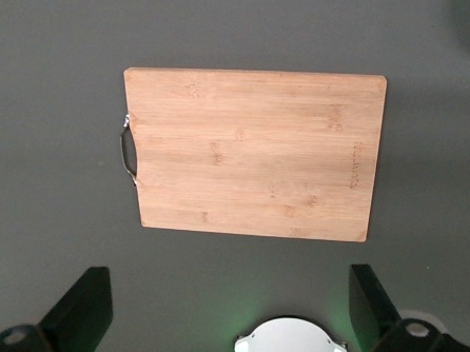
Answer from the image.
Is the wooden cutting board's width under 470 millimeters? Yes.
